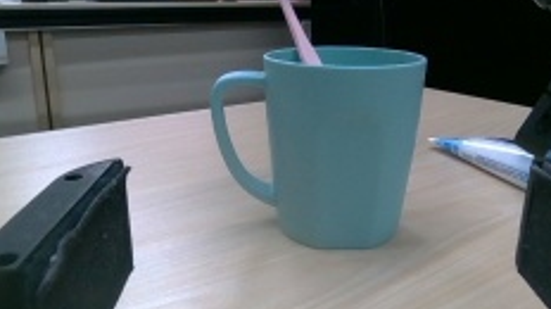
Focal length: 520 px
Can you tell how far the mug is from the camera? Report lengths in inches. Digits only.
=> 10.2
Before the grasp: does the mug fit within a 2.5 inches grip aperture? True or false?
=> false
